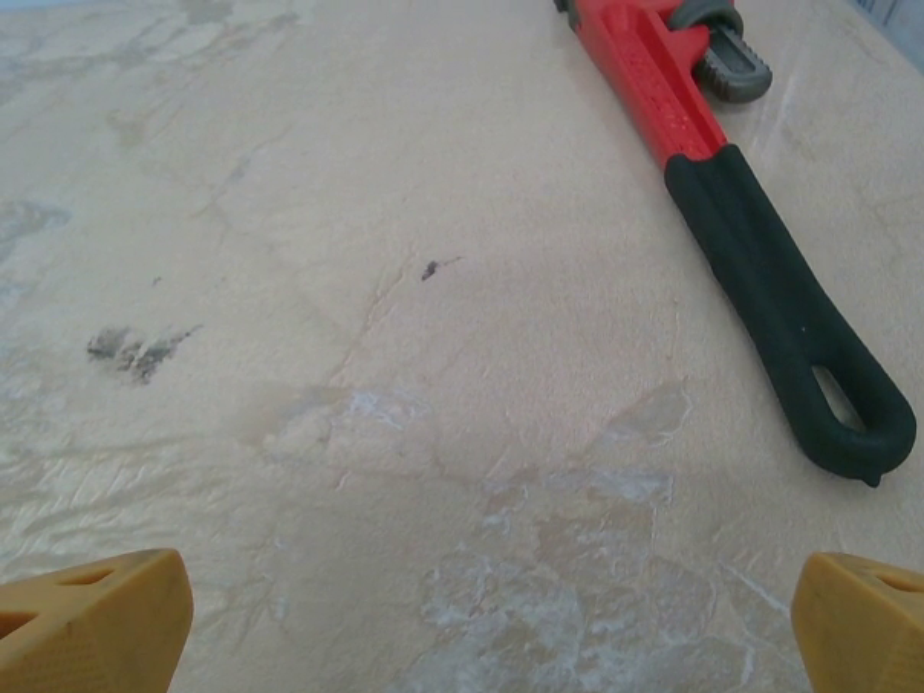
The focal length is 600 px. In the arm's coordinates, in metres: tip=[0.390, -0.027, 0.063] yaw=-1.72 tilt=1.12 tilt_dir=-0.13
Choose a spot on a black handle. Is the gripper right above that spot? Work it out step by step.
Black handle: at (800, 335)
Where the gripper would land: (500, 654)
Offset right in the image ≈ 0.083 m
Offset up in the image ≈ 0.075 m
Image right, in the arm's axes = (cos(yaw), sin(yaw)) = (cos(-1.72), sin(-1.72)) = (-0.149, -0.989)
Image up, in the arm's axes = (-sin(yaw), cos(yaw)) = (0.989, -0.149)
Move = offset right × image right + offset up × image up = 0.083 × (-0.149, -0.989) + 0.075 × (0.989, -0.149) = (0.062, -0.093) m
Target = tip + move = (0.390, -0.027) + (0.062, -0.093) = (0.452, -0.120) m
Length of the move = √(0.062² + (-0.093)²) = 0.112 m
Lined up (within 0.02 m)? 0.112 ≥ 0.02, so no
